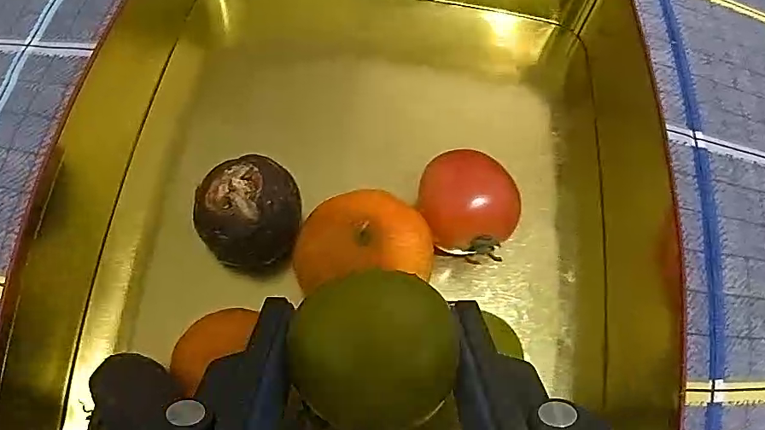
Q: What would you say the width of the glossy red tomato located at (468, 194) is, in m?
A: 0.031 metres
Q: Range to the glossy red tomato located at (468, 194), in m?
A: 0.153 metres
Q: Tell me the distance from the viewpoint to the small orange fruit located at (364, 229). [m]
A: 0.140 metres
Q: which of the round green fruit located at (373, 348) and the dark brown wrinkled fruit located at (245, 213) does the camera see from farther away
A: The dark brown wrinkled fruit
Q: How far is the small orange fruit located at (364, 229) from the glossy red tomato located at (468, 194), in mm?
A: 34 millimetres
